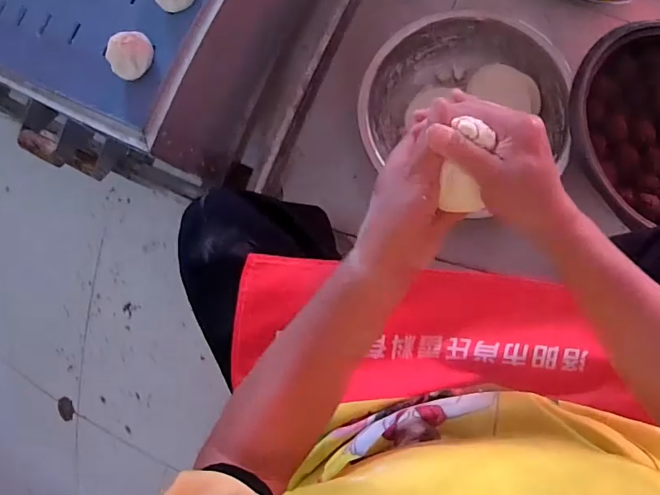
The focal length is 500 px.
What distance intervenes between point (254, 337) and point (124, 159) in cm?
48.3

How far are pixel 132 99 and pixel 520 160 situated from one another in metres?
0.544

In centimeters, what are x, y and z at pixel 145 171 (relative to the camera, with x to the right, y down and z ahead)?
(-31.4, -11.4, 79.0)

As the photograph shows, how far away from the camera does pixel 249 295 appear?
1.590ft

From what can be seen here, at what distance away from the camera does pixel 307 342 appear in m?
0.344

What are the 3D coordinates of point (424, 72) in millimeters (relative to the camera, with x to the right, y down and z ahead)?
(176, -337, 911)

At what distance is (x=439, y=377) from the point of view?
50.9cm

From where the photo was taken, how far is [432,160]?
0.340 m

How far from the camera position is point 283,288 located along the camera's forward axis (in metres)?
0.482

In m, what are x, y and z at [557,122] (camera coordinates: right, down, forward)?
(0.390, -0.216, 0.782)

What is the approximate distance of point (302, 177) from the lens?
93.0cm

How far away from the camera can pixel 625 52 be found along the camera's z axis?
75.9 cm

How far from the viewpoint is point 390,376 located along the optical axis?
0.520 m

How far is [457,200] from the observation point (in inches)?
13.71
